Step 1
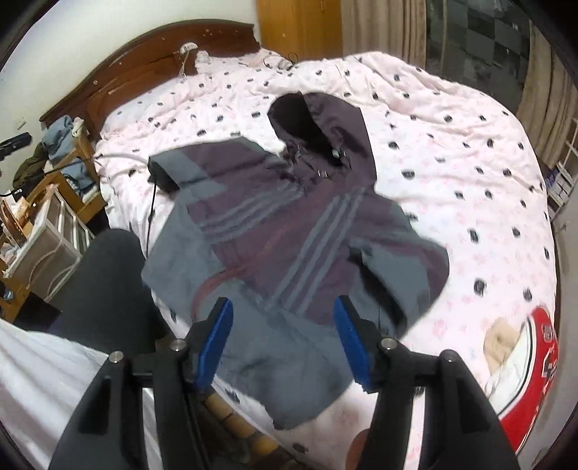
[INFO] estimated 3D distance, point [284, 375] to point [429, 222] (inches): 13.3
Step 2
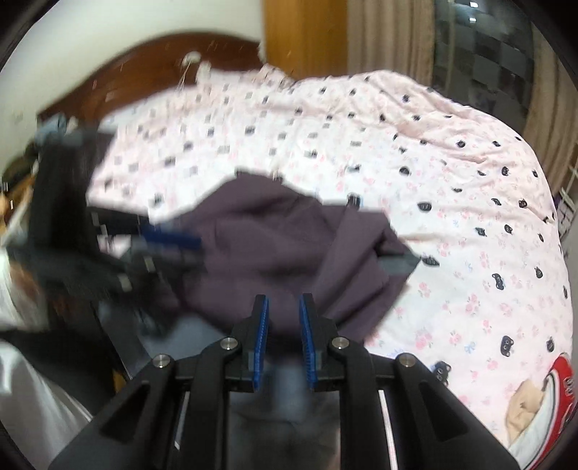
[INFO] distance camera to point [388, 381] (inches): 2.4
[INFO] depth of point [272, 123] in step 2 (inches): 26.7
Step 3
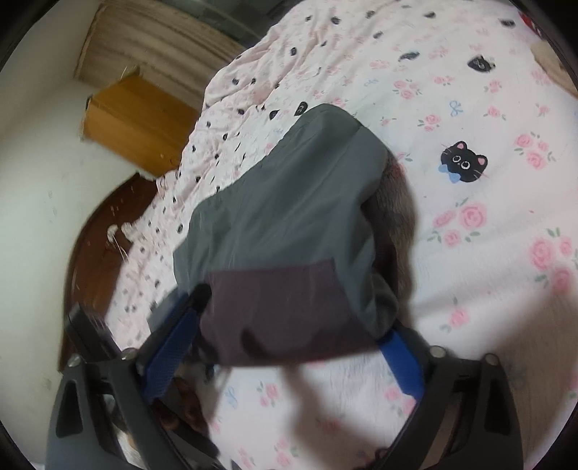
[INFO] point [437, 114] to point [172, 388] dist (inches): 13.0
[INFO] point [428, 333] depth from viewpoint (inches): 3.1
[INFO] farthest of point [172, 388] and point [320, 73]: point [320, 73]
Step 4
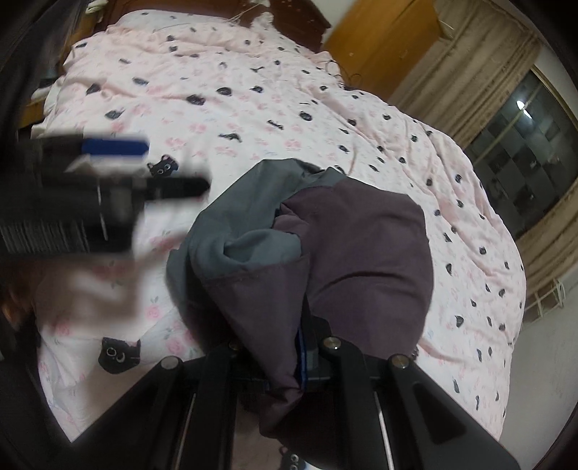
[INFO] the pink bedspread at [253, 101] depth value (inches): 14.9
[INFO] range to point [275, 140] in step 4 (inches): 12.5
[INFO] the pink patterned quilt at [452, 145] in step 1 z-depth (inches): 18.3
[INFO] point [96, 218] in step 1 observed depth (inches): 30.9
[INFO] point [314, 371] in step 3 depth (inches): 4.3
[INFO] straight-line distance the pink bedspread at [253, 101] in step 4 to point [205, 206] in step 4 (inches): 12.8
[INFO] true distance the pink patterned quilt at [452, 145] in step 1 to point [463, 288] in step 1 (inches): 18.6
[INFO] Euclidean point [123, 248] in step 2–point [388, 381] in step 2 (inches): 14.7
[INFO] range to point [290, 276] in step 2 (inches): 8.0
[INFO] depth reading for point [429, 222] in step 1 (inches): 13.1
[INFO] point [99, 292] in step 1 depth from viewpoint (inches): 12.0
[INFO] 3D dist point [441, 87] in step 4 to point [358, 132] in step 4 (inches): 61.9
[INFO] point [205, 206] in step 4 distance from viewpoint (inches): 6.9
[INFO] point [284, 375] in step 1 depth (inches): 8.8
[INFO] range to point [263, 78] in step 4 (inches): 19.6
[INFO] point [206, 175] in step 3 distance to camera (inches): 30.2
